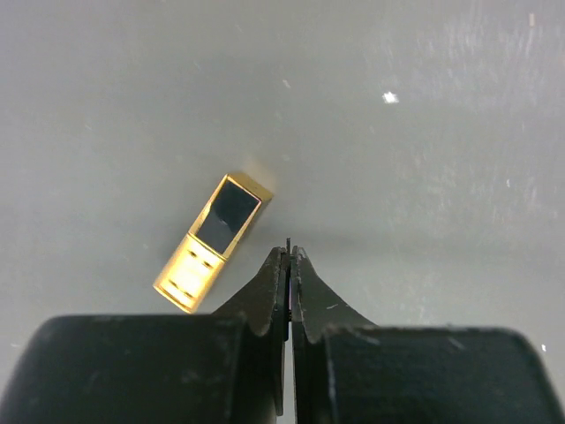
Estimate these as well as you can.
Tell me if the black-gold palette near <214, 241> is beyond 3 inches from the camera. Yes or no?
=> Yes
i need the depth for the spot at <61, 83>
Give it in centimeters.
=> I'd say 19.5 centimeters.
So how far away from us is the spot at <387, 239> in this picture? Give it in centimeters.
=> Approximately 17.9 centimeters.
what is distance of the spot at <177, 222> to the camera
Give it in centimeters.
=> 19.7 centimeters, roughly.
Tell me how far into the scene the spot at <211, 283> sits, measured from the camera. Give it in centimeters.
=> It's roughly 18.0 centimeters from the lens.
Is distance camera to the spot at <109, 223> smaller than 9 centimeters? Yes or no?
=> No
